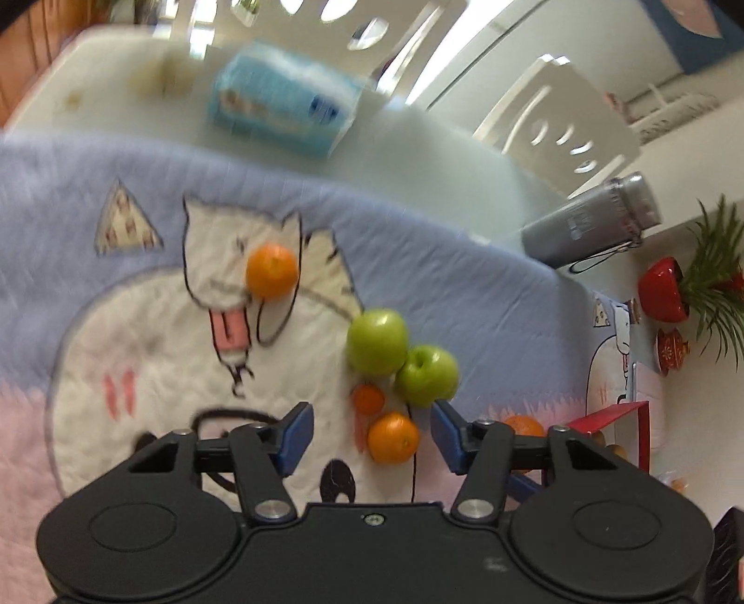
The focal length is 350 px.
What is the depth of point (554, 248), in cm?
40.0
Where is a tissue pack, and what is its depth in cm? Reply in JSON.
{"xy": [280, 95], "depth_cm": 25.0}
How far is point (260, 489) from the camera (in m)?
0.066
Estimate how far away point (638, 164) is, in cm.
61.2
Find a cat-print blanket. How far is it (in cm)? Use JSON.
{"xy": [133, 332], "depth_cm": 18.9}
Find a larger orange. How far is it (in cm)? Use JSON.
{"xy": [394, 437], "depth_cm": 23.9}
